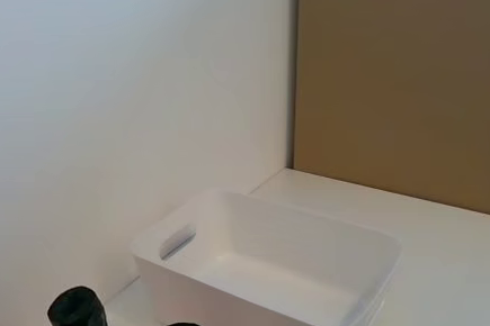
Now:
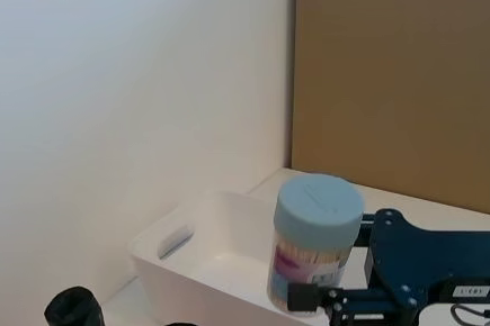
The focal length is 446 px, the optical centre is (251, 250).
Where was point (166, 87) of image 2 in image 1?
[168, 87]
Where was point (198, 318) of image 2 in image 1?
[201, 318]
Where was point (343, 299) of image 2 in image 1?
moved
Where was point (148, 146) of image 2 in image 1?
[150, 147]
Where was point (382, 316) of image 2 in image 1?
moved
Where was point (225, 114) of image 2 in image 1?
[228, 114]
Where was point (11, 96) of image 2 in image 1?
[15, 96]
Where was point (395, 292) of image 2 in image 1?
moved
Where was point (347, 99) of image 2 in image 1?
[349, 100]
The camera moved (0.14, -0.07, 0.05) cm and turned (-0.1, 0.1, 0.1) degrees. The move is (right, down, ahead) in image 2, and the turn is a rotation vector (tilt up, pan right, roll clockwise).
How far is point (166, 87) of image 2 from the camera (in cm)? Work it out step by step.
Same point in image 1: (168, 87)
Lens distortion: small
Corrected for the turn = (168, 87) rotated by (0.1, -0.1, -0.1) degrees = (167, 86)
Shift in x = 167 - 166 = 1 px, too small to triangulate
Depth ≈ 61.9 cm
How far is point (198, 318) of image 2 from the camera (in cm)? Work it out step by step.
Same point in image 1: (201, 318)
Lens distortion: small
Corrected for the turn = (201, 318) rotated by (0.1, -0.1, -0.1) degrees = (200, 317)
Shift in x = 200 - 198 = 2 px, too small to triangulate
Depth ≈ 52.4 cm
